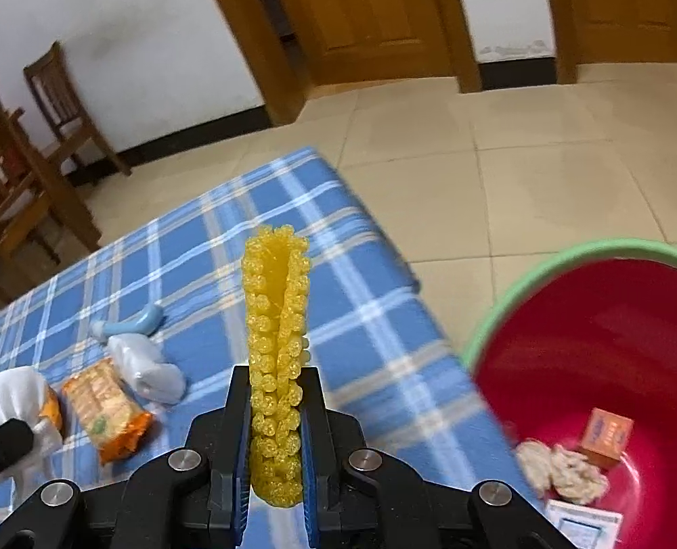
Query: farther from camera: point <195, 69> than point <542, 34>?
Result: Yes.
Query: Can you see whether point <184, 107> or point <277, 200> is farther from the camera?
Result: point <184, 107>
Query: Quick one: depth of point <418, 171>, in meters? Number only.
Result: 1.33
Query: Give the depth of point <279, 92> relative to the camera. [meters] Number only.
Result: 1.84
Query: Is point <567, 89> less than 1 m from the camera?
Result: No.
